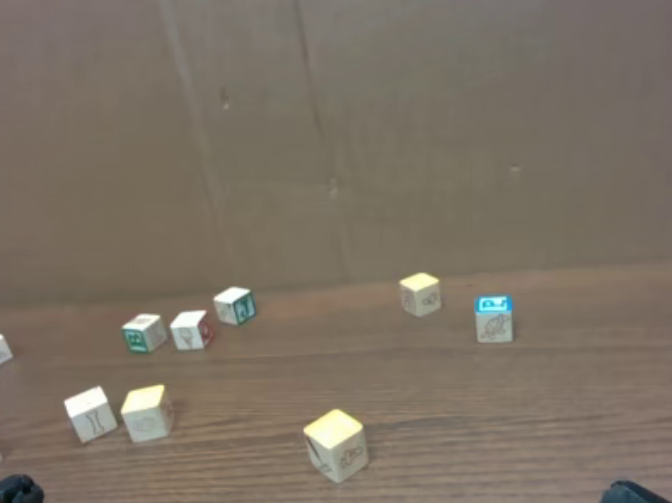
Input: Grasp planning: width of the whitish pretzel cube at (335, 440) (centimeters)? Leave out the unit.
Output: 4.0
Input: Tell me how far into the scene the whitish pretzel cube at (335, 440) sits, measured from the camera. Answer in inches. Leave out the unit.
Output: 13.8
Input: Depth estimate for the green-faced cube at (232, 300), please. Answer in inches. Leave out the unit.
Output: 23.0
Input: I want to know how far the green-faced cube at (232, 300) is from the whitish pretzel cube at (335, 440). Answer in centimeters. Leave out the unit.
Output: 27.2
